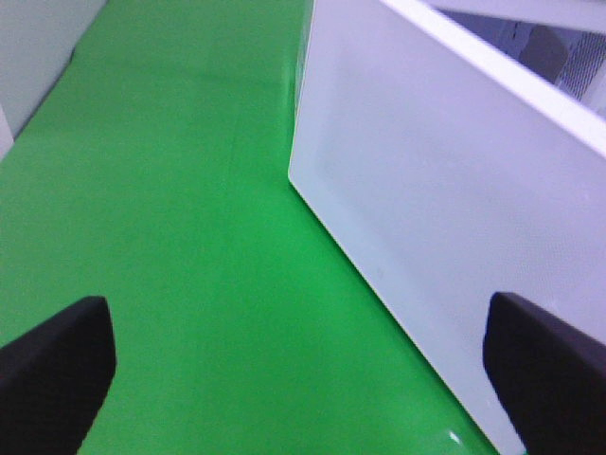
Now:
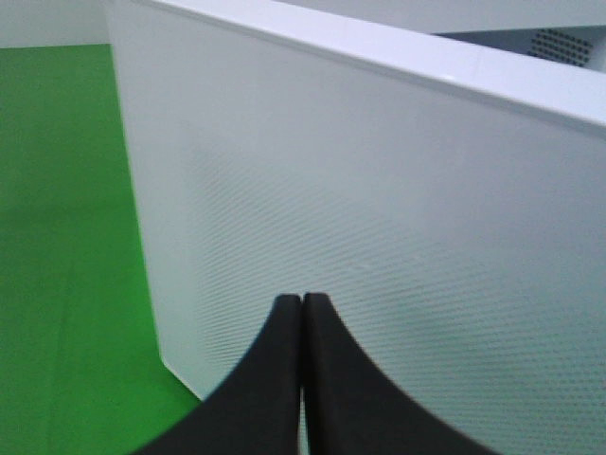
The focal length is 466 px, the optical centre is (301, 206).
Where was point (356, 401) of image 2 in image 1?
on the gripper
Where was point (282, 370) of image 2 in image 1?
on the gripper
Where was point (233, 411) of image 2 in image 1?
on the gripper
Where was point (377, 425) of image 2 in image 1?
on the gripper
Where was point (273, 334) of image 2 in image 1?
on the gripper
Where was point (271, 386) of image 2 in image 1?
on the gripper
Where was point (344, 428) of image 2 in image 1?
on the gripper
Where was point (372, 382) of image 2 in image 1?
on the gripper
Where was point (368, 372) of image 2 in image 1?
on the gripper
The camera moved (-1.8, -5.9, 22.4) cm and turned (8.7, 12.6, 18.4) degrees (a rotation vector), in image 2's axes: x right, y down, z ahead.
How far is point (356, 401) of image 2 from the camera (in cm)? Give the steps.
Match in image 1: it moves with the camera, so can't triangulate
Depth by eye ≈ 7.2 cm
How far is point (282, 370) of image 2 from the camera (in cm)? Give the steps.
Match in image 1: it moves with the camera, so can't triangulate
Depth by eye ≈ 8.2 cm
